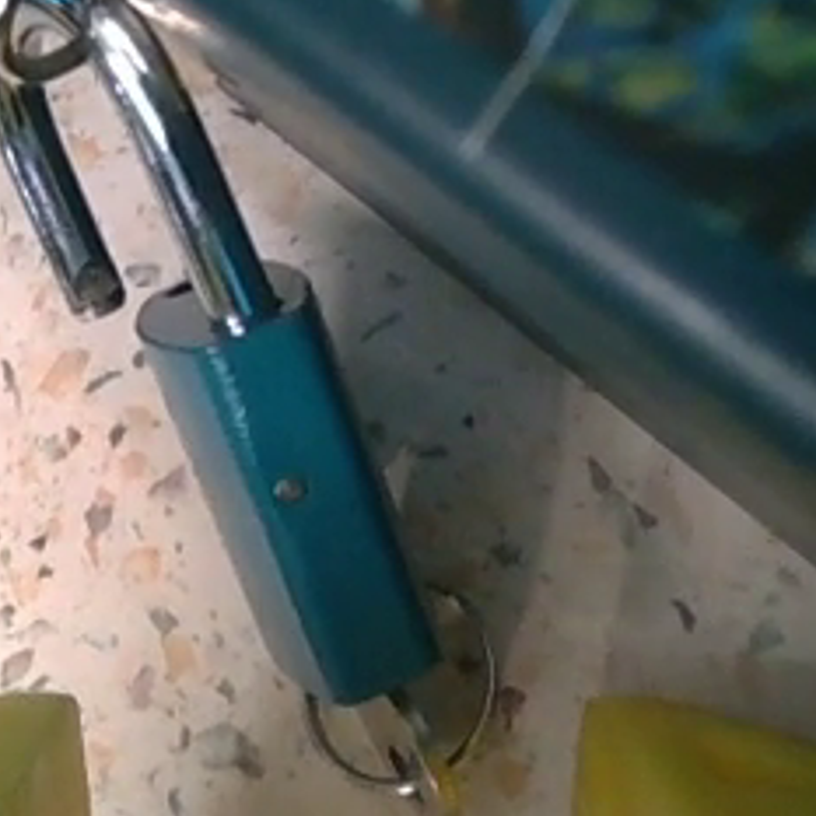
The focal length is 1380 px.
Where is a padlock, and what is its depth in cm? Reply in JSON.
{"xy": [239, 337], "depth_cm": 8.4}
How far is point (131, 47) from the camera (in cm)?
8.2
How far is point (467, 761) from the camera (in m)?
0.099
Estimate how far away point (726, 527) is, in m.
0.098
